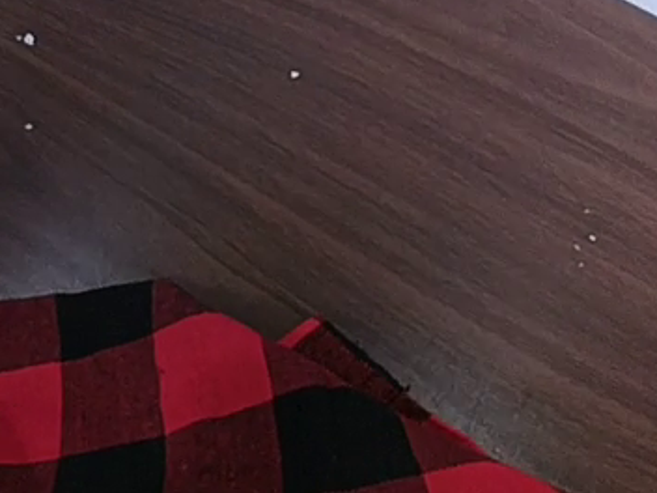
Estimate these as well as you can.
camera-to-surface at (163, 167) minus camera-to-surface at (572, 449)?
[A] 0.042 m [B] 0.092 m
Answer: [A]
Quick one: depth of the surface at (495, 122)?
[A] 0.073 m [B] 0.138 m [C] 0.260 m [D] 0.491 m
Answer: [C]
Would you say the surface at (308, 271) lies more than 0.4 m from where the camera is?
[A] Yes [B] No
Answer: [B]
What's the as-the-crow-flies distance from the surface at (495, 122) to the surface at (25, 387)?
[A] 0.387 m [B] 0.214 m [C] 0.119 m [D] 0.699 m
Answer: [B]
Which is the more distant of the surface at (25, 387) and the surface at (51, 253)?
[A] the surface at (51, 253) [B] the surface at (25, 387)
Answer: [A]
